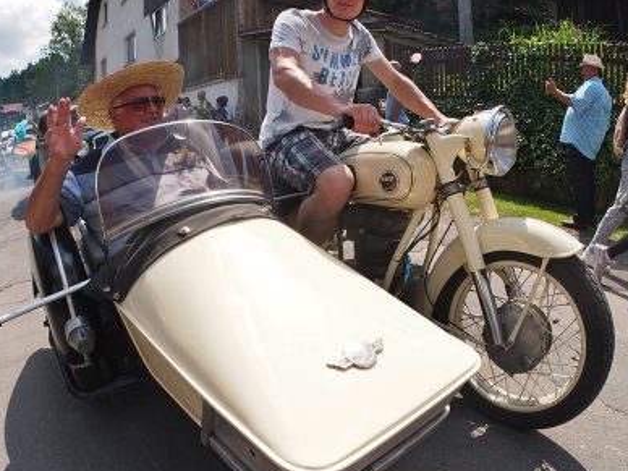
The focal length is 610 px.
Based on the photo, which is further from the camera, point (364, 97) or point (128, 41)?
point (128, 41)

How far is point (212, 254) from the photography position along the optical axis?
95.7 inches

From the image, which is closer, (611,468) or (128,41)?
(611,468)

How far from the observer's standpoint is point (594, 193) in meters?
7.05

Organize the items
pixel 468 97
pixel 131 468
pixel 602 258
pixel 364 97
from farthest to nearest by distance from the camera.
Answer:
pixel 468 97, pixel 602 258, pixel 364 97, pixel 131 468

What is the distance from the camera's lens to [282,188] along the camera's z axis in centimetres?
344

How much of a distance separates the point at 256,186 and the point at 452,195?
3.08 ft

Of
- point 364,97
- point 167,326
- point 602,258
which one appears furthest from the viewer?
point 602,258

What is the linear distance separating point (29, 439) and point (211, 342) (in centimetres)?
162

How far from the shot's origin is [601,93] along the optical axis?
22.3 ft

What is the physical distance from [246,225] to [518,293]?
132cm

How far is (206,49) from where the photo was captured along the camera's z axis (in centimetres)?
1894

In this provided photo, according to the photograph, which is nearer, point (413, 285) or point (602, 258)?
point (413, 285)

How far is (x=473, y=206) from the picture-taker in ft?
24.6

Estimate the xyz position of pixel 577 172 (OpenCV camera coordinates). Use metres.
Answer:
(2.86, -0.68, 6.86)

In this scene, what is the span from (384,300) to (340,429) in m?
0.76

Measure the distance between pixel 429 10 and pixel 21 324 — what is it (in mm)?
28659

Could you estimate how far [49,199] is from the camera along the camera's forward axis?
9.19ft

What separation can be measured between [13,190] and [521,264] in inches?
644

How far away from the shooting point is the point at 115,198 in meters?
2.75

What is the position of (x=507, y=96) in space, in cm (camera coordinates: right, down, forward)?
(276, -198, 902)

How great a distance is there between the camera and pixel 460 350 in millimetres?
2235

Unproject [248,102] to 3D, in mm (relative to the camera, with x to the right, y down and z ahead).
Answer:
(-1850, -3711, 17391)
